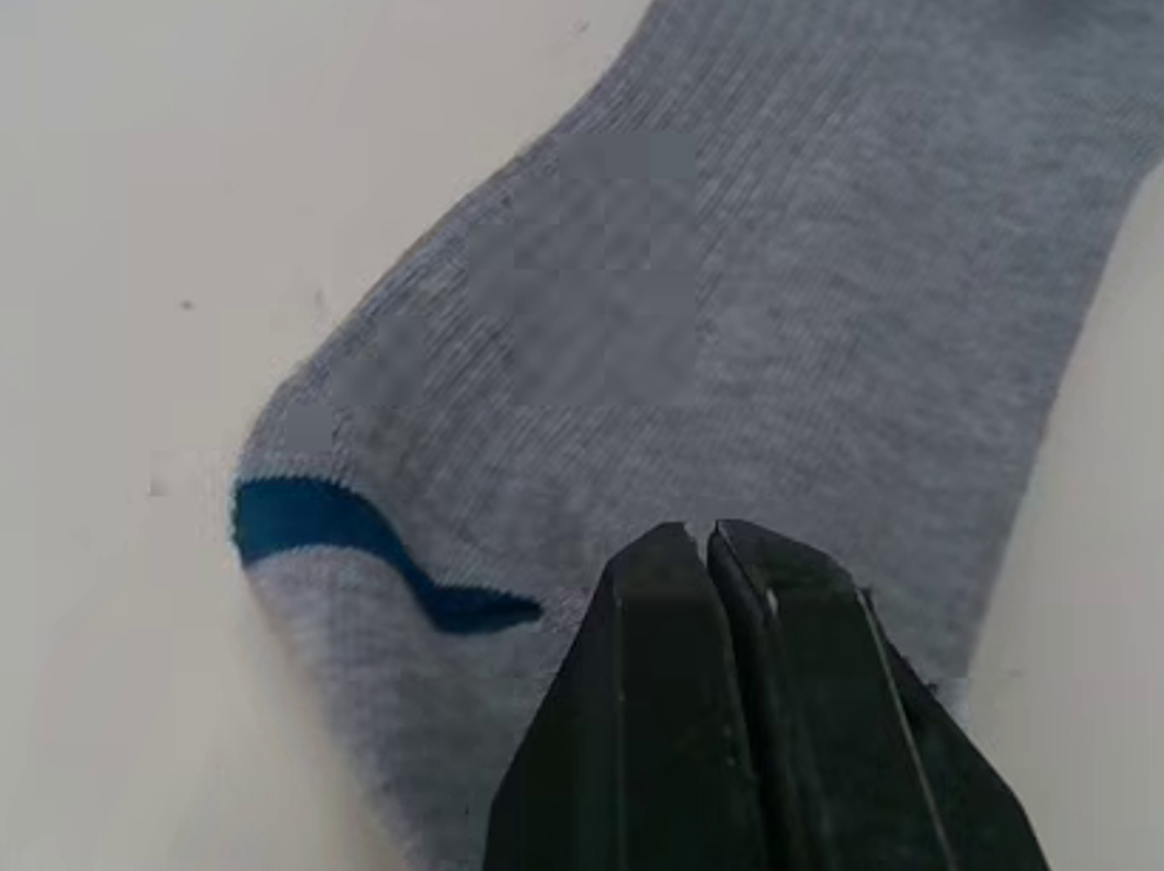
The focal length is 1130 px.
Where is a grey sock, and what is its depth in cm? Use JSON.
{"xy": [779, 287], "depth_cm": 13.4}
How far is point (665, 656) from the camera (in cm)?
7.0
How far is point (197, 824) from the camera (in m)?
0.105
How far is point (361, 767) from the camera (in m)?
0.099
